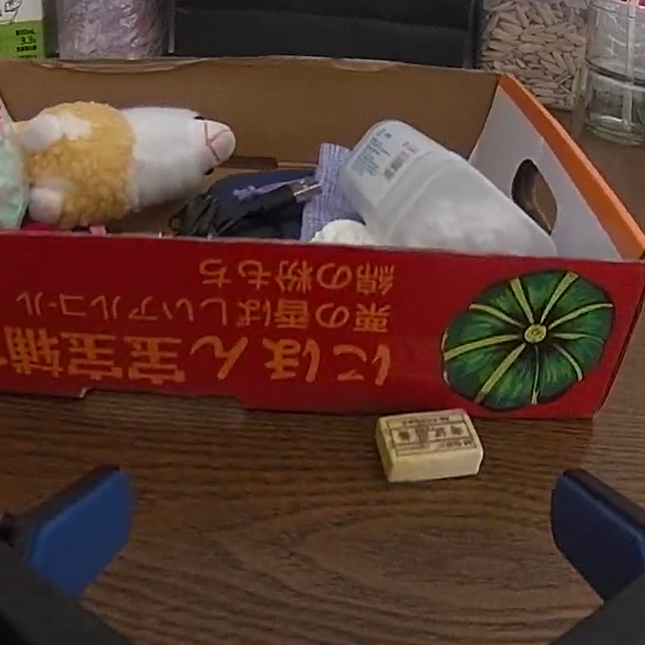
To slide the seed jar away from the centre of the photo, which side of it should you push on, left or right?
left

Under the convention that brightness falls off with distance from the lens in a depth image, which object shows up more dimly, the white bottle at <429, 193> or the seed jar?
the seed jar

Rotate this image 180 degrees: would the seed jar then appear lower than the plush toy?
yes

Would moving the small yellow block at <429, 447> a bit to the right, as the camera sees it, bring it sideways closer to the plush toy?
no

Is the seed jar more or less of a hazard to an arm working on the left side of the view than to one on the right?
less

First claim: the plush toy is nearer the camera than the seed jar. Second claim: the seed jar is nearer the camera than the plush toy. Which is false, the second claim or the first claim?
the second claim

